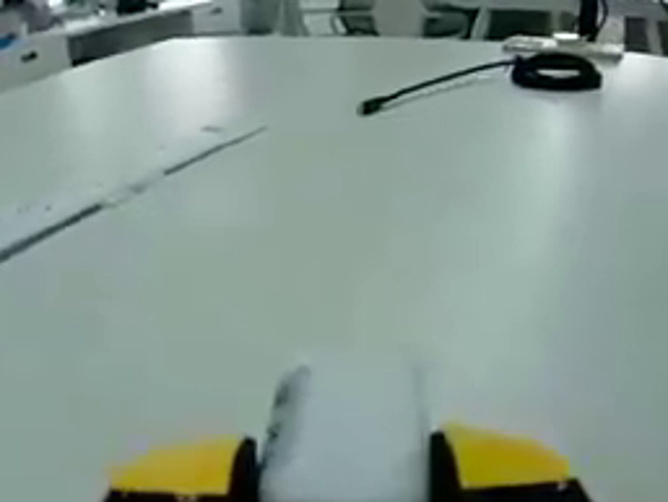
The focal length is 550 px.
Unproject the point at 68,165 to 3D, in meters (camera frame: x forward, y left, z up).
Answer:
(0.379, 0.202, 0.061)

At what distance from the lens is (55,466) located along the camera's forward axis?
14.2cm

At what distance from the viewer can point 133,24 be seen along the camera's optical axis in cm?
253.8

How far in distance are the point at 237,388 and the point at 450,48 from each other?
0.637 meters

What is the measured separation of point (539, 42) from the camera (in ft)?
2.136

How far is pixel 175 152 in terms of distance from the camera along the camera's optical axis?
0.384 m

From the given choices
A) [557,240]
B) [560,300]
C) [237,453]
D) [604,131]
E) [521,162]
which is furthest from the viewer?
[604,131]

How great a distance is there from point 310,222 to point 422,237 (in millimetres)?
58

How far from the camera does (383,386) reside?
11.4 cm

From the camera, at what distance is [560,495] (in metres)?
0.082

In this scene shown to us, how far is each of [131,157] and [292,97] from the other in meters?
0.184

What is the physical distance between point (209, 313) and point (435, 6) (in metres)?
2.424

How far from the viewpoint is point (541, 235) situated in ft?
0.790

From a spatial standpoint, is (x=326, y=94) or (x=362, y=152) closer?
(x=362, y=152)

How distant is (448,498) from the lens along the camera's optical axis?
9.1 centimetres

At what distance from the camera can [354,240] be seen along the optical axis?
0.254 meters

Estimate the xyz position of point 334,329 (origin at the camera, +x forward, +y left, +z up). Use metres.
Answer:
(0.198, 0.000, -0.028)

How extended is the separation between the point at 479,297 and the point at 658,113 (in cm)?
31.1

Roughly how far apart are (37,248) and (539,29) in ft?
8.034

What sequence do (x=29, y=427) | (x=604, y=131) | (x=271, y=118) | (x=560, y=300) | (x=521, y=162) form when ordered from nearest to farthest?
(x=29, y=427) → (x=560, y=300) → (x=521, y=162) → (x=604, y=131) → (x=271, y=118)

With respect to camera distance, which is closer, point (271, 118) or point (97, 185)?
point (97, 185)

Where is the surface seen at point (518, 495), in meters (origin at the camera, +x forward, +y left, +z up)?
(0.084, -0.031, -0.043)

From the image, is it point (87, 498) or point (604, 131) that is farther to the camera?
point (604, 131)
